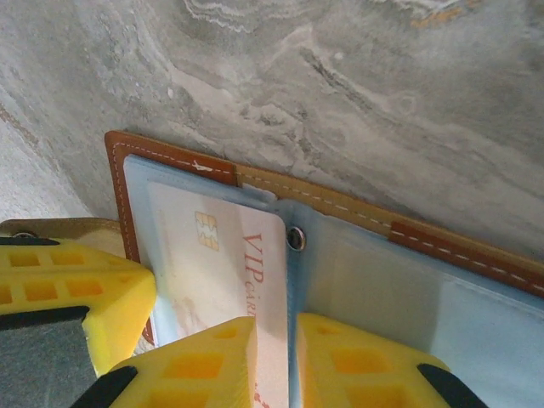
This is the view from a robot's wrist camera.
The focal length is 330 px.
<question>How much higher or lower than the tool line is the card near x=222, y=274, as seen by the wrist camera? Answer in cm. Number only. Positive means down.</question>
<answer>-0.6</answer>
<question>How far in front of the end effector tip, along its axis, is the card near x=222, y=274? Answer in cm. Number only.</question>
<answer>1.8</answer>
<question>Would you say the card near x=222, y=274 is left or right of the gripper?</question>
<answer>left</answer>
